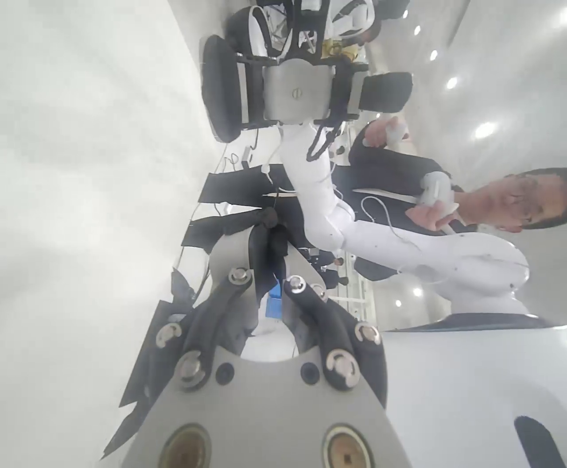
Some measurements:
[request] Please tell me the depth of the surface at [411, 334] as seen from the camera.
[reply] Approx. 32.2cm
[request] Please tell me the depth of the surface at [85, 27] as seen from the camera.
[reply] Approx. 22.3cm
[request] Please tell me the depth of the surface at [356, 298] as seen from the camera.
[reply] Approx. 432.0cm
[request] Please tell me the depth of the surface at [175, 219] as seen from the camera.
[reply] Approx. 36.3cm
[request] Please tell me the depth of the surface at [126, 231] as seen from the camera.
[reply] Approx. 27.4cm
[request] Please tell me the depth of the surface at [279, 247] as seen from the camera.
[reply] Approx. 12.0cm
